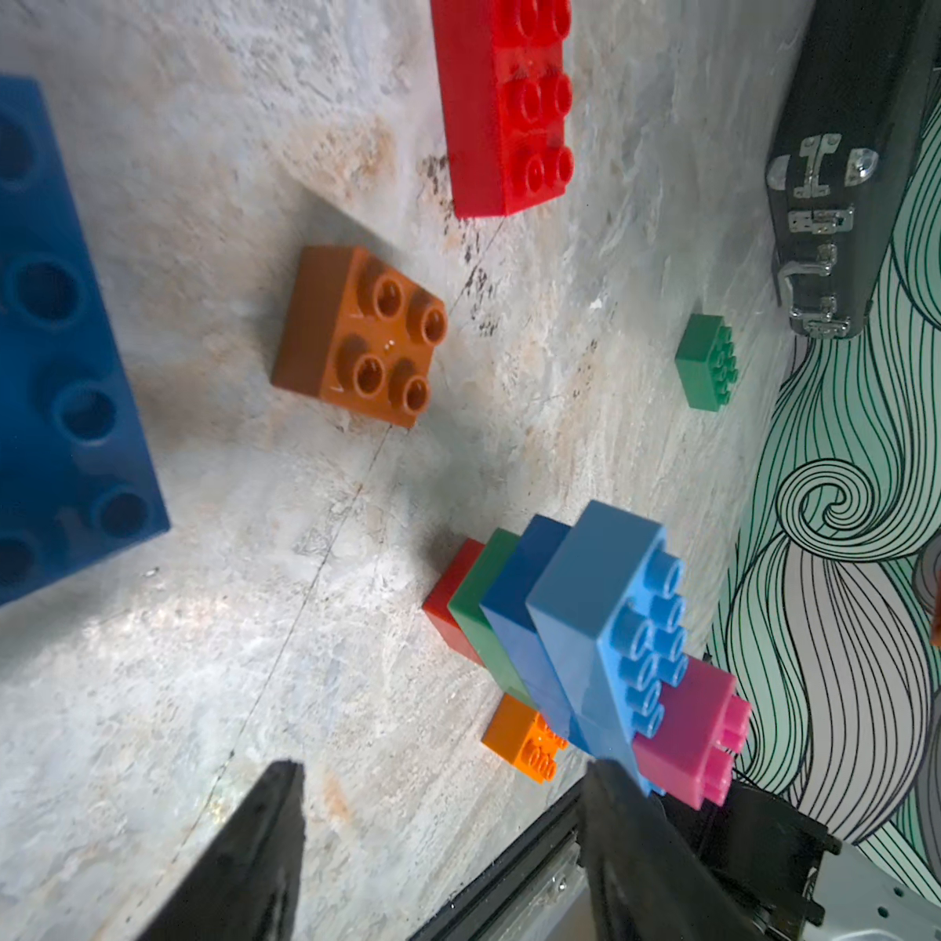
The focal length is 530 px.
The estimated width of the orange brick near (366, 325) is thirty-six millimetres.
